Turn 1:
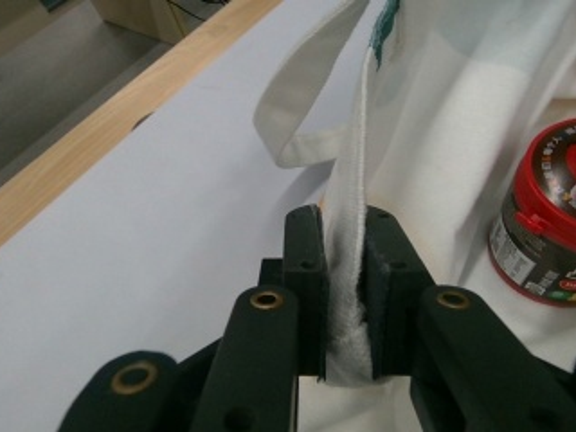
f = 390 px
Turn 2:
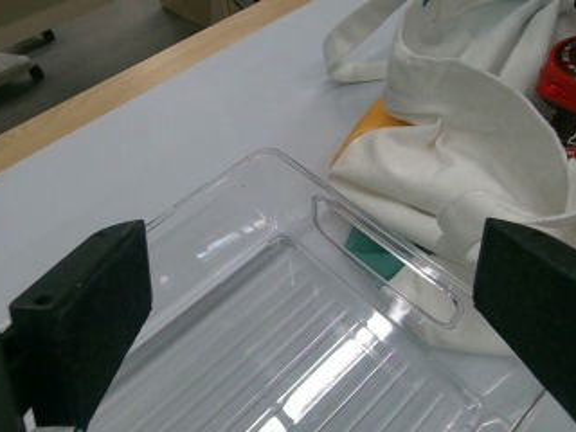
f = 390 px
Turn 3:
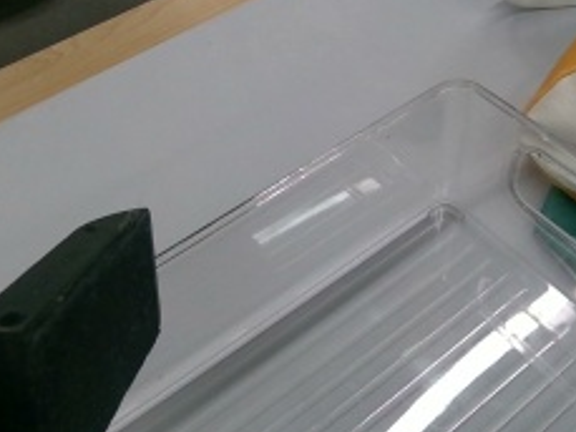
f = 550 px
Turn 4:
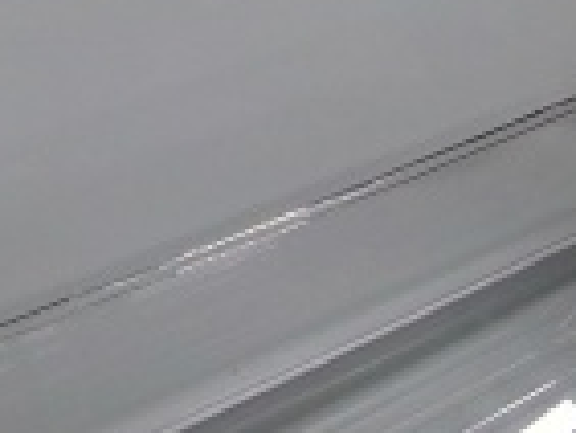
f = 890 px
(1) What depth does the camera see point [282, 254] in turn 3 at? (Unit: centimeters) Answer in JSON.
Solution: {"answer_cm": 26.2}
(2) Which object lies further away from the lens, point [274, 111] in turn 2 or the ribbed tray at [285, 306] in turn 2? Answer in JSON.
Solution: {"answer": "point [274, 111] in turn 2"}
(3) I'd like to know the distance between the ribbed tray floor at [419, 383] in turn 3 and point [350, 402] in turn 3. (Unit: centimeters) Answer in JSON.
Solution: {"answer_cm": 2.8}
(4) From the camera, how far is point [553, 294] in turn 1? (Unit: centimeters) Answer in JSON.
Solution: {"answer_cm": 18.7}
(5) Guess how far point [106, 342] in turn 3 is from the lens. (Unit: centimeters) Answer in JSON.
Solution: {"answer_cm": 8.0}
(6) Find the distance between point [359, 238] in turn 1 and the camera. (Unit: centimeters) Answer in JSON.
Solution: {"answer_cm": 9.6}
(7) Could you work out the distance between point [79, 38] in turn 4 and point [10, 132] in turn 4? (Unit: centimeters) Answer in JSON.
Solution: {"answer_cm": 5.9}
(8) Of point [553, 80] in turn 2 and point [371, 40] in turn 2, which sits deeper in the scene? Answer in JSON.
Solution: {"answer": "point [371, 40] in turn 2"}
